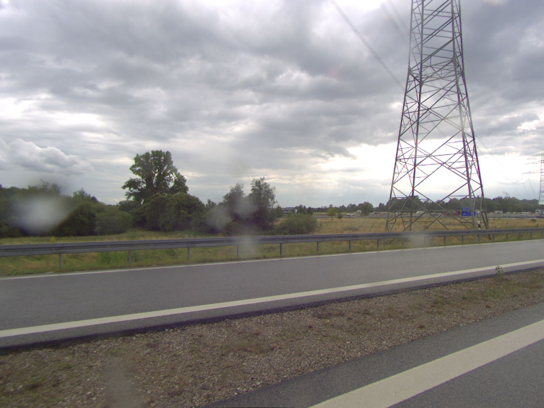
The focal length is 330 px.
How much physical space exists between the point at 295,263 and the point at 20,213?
6965 centimetres

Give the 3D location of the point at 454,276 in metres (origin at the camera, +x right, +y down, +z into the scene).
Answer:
(4.24, 1.62, 8.03)

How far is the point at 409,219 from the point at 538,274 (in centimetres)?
3501

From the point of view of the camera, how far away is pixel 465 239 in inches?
816

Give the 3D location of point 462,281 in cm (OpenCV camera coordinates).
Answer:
(426, 166, 769)

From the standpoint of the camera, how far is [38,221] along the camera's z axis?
192ft

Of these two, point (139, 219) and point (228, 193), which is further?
point (139, 219)

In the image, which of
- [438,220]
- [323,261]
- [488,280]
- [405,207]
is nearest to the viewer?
[488,280]

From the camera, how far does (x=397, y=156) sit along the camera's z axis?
145ft

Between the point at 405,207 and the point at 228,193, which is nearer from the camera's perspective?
the point at 405,207

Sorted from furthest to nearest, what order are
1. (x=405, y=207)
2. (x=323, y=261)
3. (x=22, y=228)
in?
(x=22, y=228)
(x=405, y=207)
(x=323, y=261)

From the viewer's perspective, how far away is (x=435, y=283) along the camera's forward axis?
730 centimetres

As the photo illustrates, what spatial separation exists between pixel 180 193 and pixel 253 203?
754 inches

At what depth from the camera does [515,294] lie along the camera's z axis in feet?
21.4

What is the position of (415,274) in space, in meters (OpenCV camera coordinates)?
(3.46, 1.63, 8.22)

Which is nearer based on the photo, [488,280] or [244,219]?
[488,280]

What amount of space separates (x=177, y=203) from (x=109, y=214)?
13.1 m

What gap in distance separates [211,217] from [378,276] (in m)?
55.7

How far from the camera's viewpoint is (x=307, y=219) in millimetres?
57158

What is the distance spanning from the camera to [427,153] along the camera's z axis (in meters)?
41.8

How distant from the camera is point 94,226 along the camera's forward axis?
2316 inches

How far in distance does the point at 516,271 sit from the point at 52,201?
68.0 meters

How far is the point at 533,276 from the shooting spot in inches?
326
